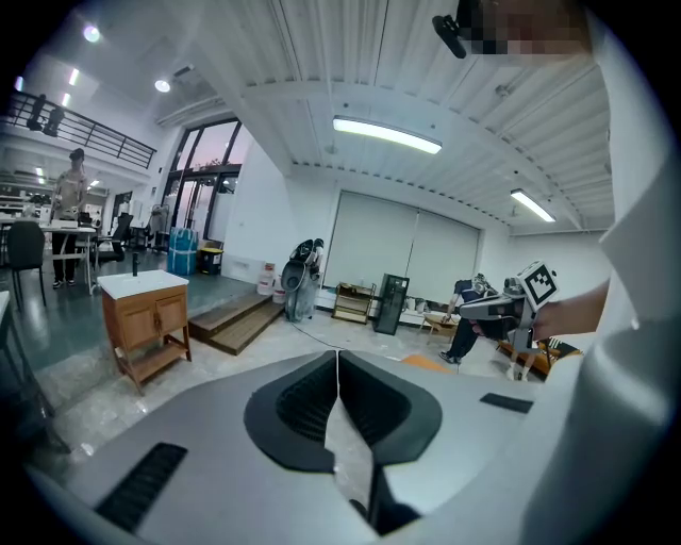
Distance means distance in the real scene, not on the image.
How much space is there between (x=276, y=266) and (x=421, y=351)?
10.050 ft

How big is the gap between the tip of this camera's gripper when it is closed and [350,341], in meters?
2.333

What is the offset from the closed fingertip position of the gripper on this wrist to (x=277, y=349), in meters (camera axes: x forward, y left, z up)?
(1.555, 0.687, -0.816)

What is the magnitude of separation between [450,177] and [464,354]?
9.453ft

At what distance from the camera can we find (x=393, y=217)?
319.9 cm

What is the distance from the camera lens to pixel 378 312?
2.857 metres

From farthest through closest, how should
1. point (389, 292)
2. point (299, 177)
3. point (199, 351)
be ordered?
point (299, 177)
point (389, 292)
point (199, 351)

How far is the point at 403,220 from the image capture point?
3201 mm

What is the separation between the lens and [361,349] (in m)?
2.054

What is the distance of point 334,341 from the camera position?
7.039ft

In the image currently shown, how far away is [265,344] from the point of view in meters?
1.701

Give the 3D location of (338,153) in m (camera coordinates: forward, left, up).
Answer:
(2.314, -0.033, 2.000)

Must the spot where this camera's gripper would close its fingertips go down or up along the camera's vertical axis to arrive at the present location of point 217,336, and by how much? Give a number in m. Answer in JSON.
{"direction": "down", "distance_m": 0.616}

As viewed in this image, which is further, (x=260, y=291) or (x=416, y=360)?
(x=260, y=291)

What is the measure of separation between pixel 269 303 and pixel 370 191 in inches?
114.08

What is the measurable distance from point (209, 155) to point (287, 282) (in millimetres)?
4579

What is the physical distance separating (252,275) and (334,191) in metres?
2.361

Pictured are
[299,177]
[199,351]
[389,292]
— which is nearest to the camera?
[199,351]

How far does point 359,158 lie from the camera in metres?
2.351

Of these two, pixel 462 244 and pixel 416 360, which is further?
pixel 462 244

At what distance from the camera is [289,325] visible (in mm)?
2322

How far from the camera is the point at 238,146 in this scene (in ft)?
10.453

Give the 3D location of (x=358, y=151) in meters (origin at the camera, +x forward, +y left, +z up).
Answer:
(2.170, -0.334, 1.930)

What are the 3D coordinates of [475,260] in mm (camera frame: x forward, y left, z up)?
(3218, -3387, 324)

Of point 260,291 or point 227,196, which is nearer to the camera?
point 260,291

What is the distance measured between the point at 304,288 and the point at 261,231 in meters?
1.665

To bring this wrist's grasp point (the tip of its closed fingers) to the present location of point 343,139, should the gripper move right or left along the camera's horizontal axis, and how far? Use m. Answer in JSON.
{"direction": "right", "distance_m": 0.082}
